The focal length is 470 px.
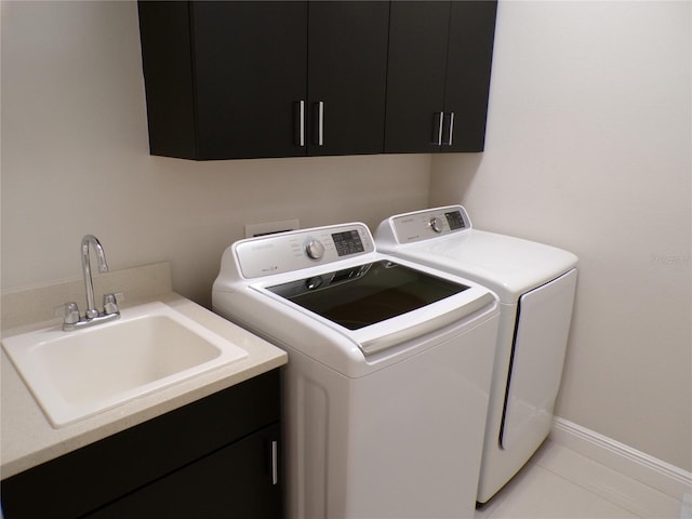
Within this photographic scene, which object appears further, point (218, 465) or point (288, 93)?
point (288, 93)

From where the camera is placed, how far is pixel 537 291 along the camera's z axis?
1662mm

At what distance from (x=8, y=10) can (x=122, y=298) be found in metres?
0.84

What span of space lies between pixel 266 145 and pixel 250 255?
0.36 meters

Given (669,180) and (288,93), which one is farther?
(669,180)

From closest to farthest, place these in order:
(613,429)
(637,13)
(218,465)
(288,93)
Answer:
(218,465) → (288,93) → (637,13) → (613,429)

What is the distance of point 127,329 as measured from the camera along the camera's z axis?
1.42 metres

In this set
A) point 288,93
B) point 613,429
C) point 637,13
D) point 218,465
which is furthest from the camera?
point 613,429

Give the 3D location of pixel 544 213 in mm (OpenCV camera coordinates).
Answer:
(898, -208, 2145)

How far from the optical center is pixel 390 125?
178 cm

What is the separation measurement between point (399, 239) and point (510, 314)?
1.97ft

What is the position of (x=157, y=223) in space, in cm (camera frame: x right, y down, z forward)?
(-63, -12, 158)

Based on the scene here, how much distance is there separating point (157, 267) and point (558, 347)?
1608 mm

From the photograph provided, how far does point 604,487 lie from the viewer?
203cm

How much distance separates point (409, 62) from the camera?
1.78 meters

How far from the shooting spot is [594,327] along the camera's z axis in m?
2.07

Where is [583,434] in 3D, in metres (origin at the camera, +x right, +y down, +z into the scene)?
(1.10, 0.81, 2.19)

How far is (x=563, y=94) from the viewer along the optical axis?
78.3 inches

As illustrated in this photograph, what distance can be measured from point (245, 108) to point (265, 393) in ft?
2.59

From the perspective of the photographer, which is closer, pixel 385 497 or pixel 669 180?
pixel 385 497

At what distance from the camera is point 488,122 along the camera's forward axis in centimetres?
226

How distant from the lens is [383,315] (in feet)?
4.29

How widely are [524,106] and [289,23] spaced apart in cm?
120
